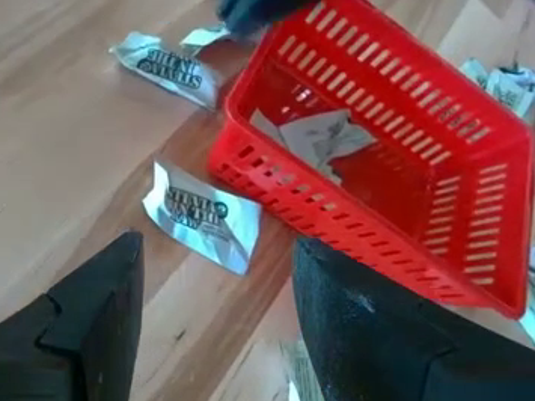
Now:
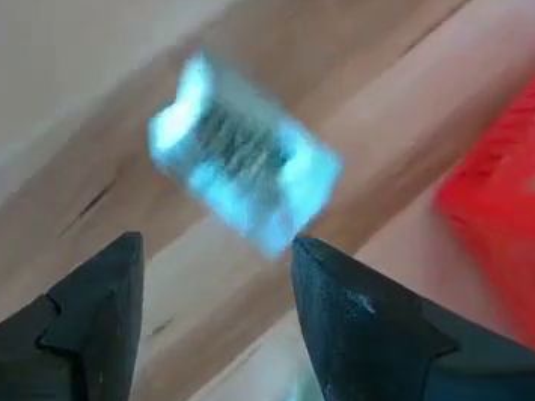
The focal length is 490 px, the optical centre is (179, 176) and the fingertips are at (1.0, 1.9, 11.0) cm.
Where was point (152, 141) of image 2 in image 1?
[146, 211]
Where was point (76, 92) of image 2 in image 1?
[99, 190]
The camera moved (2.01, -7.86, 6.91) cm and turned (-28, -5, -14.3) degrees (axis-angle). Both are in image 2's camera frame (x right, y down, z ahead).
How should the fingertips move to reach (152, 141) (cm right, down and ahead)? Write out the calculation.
Same point in image 1: (146, 211)
Lens distortion: small
Without the rotation = (146, 211) rotated by (28, 5, 14.3) degrees = (212, -43)
Shift in y = -43 - 141 = -184 px
Pixels from centre = -43 - 176 = -219 px
Depth = (focal length * move down - pixels from centre * move ahead) / shift = (490 * (-7.86) - (-219) * 6.91) / (-184) = (-3851.4 - (-1513.29)) / (-184) = -2338.11 / (-184) = 12.7 cm
Right of the camera = (x - centre x) * depth / focal length = (152 - 179) * 12.7 / 490 = -0.7 cm
Down from the camera = (y - centre y) * depth / focal length = (141 - 176) * 12.7 / 490 = -0.9 cm
Offset = (right, down, depth) - fingertips = (-0.7, -0.9, 12.7) - (1.0, 1.9, 11.0) = (-1.7, -2.8, 1.7) cm
If I closed now, would that point be between the fingertips? no
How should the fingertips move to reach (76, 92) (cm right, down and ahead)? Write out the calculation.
Same point in image 1: (99, 190)
Lens distortion: small
Without the rotation = (99, 190) rotated by (28, 5, 14.3) degrees = (167, -81)
Shift in y = -81 - 92 = -173 px
Pixels from centre = -81 - 176 = -257 px
Depth = (focal length * move down - pixels from centre * move ahead) / shift = (490 * (-7.86) - (-257) * 6.91) / (-173) = (-3851.4 - (-1775.87)) / (-173) = -2075.53 / (-173) = 12.0 cm
Right of the camera = (x - centre x) * depth / focal length = (76 - 179) * 12.0 / 490 = -2.5 cm
Down from the camera = (y - centre y) * depth / focal length = (92 - 176) * 12.0 / 490 = -2.1 cm
Offset = (right, down, depth) - fingertips = (-2.5, -2.1, 12.0) - (1.0, 1.9, 11.0) = (-3.5, -4.0, 1.0) cm
If I closed now, would that point be between the fingertips? no
